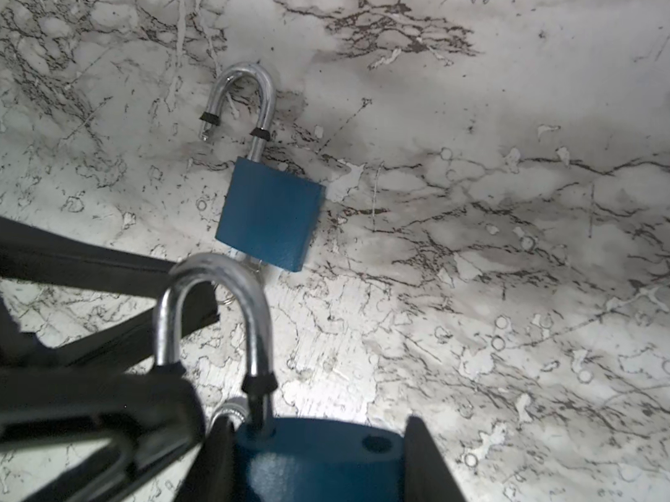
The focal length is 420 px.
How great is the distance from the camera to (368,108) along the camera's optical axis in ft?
0.608

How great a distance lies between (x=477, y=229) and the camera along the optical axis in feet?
0.578

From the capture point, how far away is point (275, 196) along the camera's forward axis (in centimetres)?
18.4

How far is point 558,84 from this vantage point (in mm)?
164

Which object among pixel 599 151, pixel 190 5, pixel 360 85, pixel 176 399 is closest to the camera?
pixel 176 399

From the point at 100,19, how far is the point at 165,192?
0.341ft

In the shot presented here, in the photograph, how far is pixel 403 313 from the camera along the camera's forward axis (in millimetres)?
187

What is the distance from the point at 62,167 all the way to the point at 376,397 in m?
0.210

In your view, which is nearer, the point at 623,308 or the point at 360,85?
the point at 623,308

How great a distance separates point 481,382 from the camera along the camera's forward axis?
18.0cm

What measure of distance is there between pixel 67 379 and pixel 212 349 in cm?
13.5

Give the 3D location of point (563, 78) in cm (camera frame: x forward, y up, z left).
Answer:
(16.4, 6.6, -9.3)

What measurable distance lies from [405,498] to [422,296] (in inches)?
4.09

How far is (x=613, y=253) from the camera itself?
0.537 ft

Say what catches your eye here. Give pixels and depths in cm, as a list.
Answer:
- blue padlock [315,497]: 8.6 cm

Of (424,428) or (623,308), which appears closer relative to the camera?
(424,428)

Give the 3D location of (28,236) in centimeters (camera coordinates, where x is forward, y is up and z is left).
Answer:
(10.6, 0.4, 7.9)

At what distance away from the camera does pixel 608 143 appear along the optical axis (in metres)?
0.161
